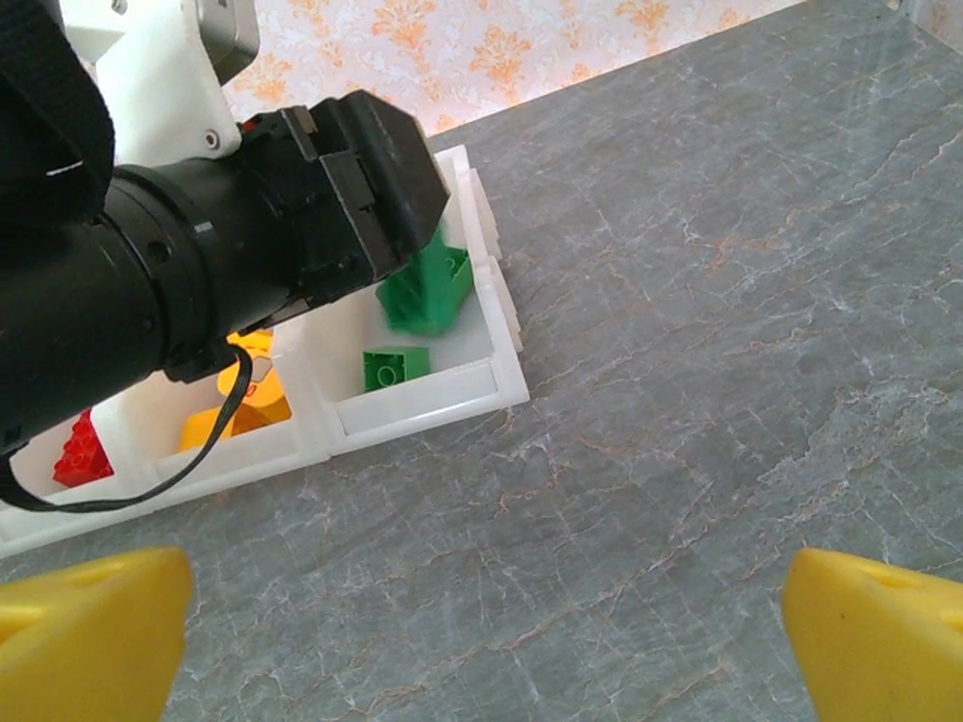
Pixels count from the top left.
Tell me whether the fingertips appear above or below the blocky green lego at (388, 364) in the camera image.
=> below
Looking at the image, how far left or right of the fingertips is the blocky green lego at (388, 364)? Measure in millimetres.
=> 63 millimetres to the left
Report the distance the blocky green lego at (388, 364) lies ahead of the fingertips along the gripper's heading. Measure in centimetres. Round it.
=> 26 centimetres
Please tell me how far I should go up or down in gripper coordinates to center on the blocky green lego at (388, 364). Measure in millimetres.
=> 96 millimetres down
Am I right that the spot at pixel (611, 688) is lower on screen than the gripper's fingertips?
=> yes
